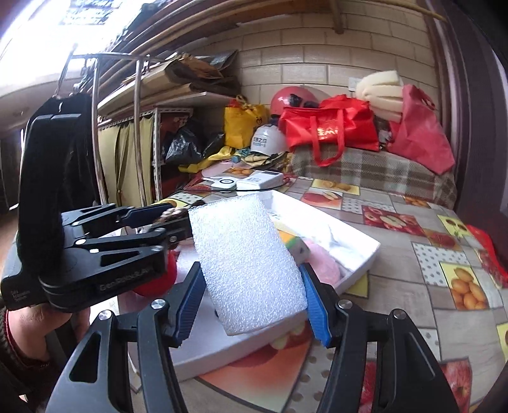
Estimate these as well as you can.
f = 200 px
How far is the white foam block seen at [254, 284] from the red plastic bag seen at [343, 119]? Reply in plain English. That's roughly 26.3 inches.
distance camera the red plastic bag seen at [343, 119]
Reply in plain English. 22.2 inches.
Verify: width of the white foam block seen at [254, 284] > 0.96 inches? Yes.
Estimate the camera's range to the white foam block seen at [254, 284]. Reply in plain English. Looks like 3.9 inches.
